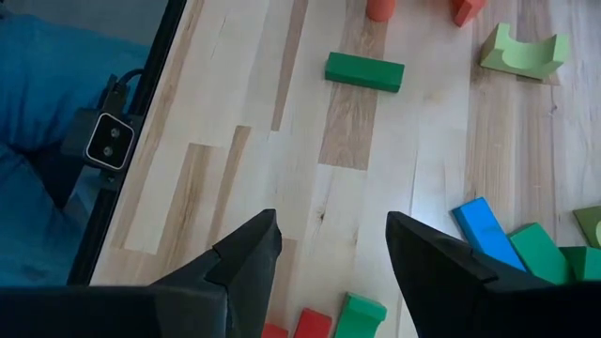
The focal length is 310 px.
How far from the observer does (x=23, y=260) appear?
1.735 ft

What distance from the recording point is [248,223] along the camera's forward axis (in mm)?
92

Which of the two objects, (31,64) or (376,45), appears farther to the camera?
(31,64)

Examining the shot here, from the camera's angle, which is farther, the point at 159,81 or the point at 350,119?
the point at 159,81

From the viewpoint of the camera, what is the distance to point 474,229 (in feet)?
0.81

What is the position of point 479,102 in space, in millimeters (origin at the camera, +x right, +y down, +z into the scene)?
(169, -66, 291)

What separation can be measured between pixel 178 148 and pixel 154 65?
0.344ft

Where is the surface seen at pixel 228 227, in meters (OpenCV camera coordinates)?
(-0.070, 0.052, 0.277)

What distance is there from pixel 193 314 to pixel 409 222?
70mm

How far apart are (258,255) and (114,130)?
10.23 inches

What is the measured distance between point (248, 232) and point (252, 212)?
19.9cm

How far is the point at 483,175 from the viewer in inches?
10.73

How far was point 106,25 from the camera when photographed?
965mm

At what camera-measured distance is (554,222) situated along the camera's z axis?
25.7 centimetres

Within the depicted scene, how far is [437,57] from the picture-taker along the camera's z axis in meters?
0.31

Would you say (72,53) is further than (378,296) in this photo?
Yes

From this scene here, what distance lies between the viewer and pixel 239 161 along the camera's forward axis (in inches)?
11.53
